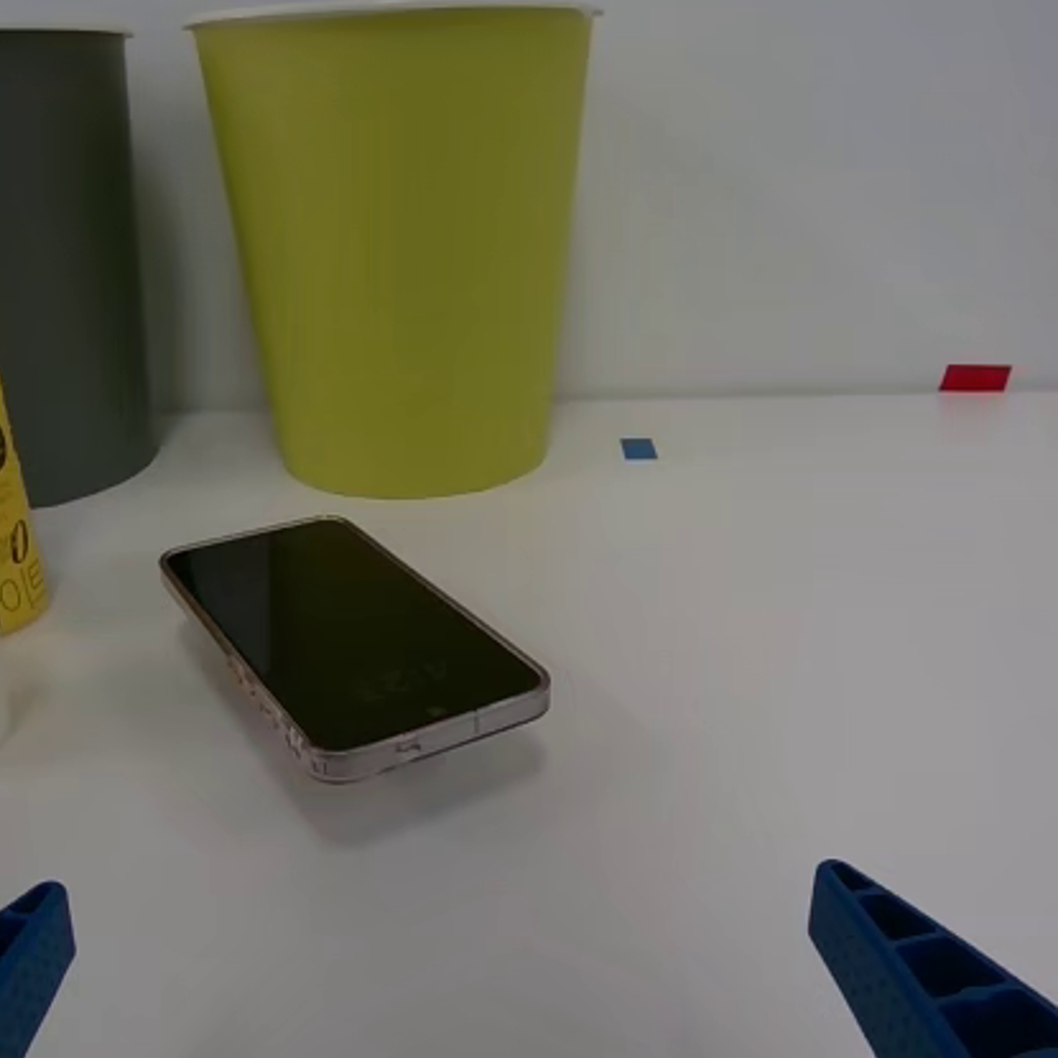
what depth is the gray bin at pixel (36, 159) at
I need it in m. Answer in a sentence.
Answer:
From the viewpoint of this photo, the gray bin at pixel (36, 159) is 0.470 metres away.
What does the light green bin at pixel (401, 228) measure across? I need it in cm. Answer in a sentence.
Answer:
The span of the light green bin at pixel (401, 228) from edge to edge is 16.6 centimetres.
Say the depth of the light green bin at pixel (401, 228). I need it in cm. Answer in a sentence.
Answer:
Along the camera's viewing axis, the light green bin at pixel (401, 228) is 46.7 centimetres out.
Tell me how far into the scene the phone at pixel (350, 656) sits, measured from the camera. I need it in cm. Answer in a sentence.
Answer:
The phone at pixel (350, 656) lies at roughly 31.7 centimetres from the camera.
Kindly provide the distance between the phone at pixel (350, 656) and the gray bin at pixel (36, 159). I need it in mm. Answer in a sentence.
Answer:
The phone at pixel (350, 656) and the gray bin at pixel (36, 159) are 320 millimetres apart.
